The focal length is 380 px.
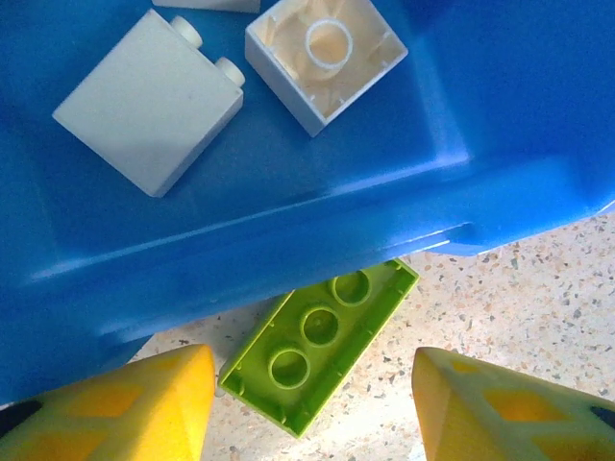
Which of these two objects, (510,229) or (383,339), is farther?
(383,339)

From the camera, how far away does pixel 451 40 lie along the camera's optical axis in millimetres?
108

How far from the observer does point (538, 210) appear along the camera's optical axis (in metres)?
0.08

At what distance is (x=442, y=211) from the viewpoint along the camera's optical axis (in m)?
0.08

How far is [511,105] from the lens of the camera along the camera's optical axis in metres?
0.09

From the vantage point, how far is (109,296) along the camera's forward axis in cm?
6.7

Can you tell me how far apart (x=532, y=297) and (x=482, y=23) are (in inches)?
3.99

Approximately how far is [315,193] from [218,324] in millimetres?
53

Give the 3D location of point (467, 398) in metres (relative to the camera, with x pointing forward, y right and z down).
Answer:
(0.065, 0.028, 0.030)

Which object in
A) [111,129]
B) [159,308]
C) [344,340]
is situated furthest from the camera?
[344,340]

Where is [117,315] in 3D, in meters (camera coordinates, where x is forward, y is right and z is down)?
(0.066, -0.034, 0.015)

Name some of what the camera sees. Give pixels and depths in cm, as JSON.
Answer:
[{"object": "lime green rectangular plastic brick", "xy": [322, 341], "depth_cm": 11.7}, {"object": "wide blue plastic tray", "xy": [288, 240], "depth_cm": 7.7}, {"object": "speckled table", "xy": [538, 317], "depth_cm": 14.4}]

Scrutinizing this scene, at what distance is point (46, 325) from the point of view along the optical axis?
0.213ft

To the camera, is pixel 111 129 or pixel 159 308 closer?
pixel 159 308

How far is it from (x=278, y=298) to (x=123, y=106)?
2.76 inches

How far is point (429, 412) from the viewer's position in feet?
0.27

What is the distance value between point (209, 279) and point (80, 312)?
0.075ft

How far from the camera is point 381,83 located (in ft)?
0.41
